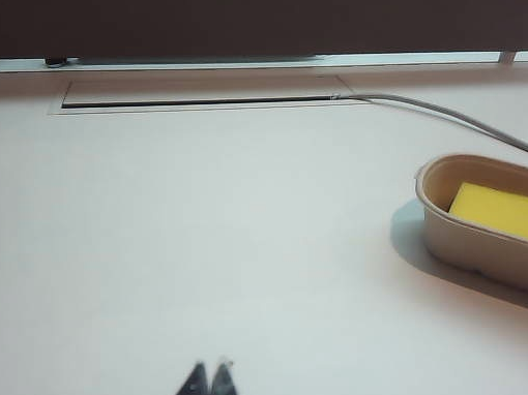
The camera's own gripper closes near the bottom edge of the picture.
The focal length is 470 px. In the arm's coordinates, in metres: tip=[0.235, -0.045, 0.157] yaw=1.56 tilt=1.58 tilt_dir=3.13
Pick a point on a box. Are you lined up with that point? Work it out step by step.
Box: pixel (498, 242)
Going straight down, the gripper lands: below the image
Gap right in the image ~ 0.162 m
Gap up in the image ~ 0.184 m
Image right, in the arm's axes = (cos(yaw), sin(yaw)) = (cos(1.56), sin(1.56)) = (0.011, 1.000)
Image up, in the arm's axes = (-sin(yaw), cos(yaw)) = (-1.000, 0.011)
Move = gap right * image right + gap up * image up = 0.162 * (0.011, 1.000) + 0.184 * (-1.000, 0.011) = (-0.182, 0.164) m
Goal = tip + move = (0.235, -0.045) + (-0.182, 0.164) = (0.053, 0.119) m
Length of the move = sqrt((-0.182)**2 + 0.164**2) = 0.245 m
Lined up (within 0.02 m)? 0.245 >= 0.02, so no
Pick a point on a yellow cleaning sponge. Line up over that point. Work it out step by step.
Yellow cleaning sponge: pixel (519, 216)
Going straight down, the gripper lands: below the image
Gap right in the image ~ 0.198 m
Gap up in the image ~ 0.228 m
Image right, in the arm's axes = (cos(yaw), sin(yaw)) = (cos(1.56), sin(1.56)) = (0.011, 1.000)
Image up, in the arm's axes = (-sin(yaw), cos(yaw)) = (-1.000, 0.011)
Move = gap right * image right + gap up * image up = 0.198 * (0.011, 1.000) + 0.228 * (-1.000, 0.011) = (-0.226, 0.201) m
Goal = tip + move = (0.235, -0.045) + (-0.226, 0.201) = (0.009, 0.156) m
Length of the move = sqrt((-0.226)**2 + 0.201**2) = 0.302 m
Lined up already (within 0.02 m)? 0.302 >= 0.02, so no
